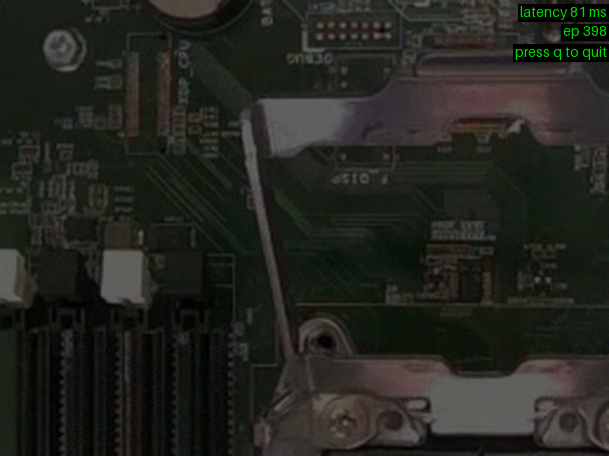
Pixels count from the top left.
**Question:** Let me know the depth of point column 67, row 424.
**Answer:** Measured from the camera, point column 67, row 424 is 16.9 cm away.

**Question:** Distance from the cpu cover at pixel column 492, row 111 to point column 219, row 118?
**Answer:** The distance from point column 219, row 118 to the cpu cover at pixel column 492, row 111 is 4.8 cm.

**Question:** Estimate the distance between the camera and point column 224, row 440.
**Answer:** Relative to the camera, point column 224, row 440 sits at a depth of 16.5 cm.

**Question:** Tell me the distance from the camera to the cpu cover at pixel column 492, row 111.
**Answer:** The depth of the cpu cover at pixel column 492, row 111 is 15.5 cm.

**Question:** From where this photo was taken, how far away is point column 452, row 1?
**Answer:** Point column 452, row 1 has a depth from the camera of 16.2 cm.

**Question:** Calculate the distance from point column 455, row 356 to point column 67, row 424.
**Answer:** From point column 455, row 356 to point column 67, row 424 it is 6.9 cm.

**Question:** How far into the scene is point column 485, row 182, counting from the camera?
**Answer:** Point column 485, row 182 lies at roughly 16.0 cm from the camera.

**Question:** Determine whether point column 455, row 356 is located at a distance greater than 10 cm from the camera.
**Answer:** Yes.

